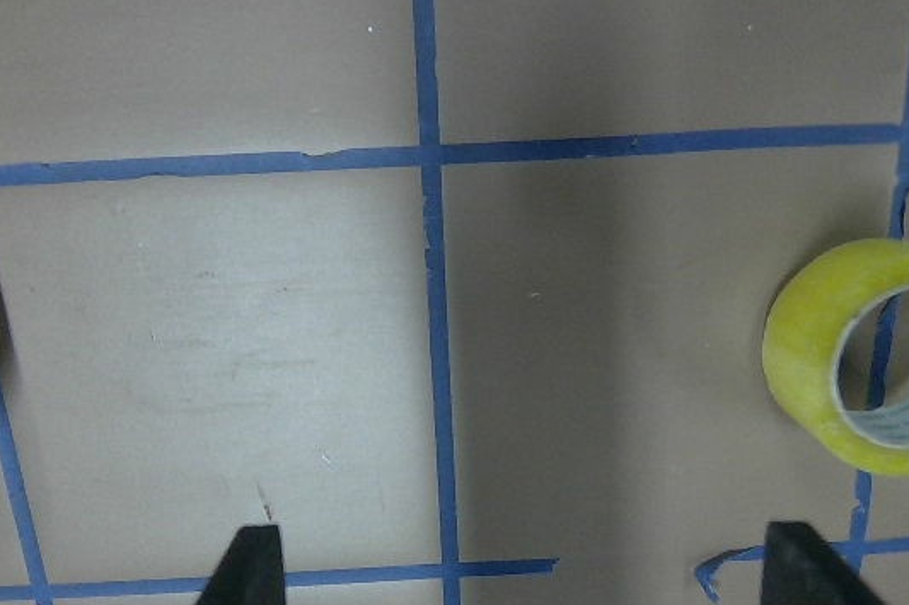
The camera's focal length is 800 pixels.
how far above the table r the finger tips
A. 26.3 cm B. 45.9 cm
A
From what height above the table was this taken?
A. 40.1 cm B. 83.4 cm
A
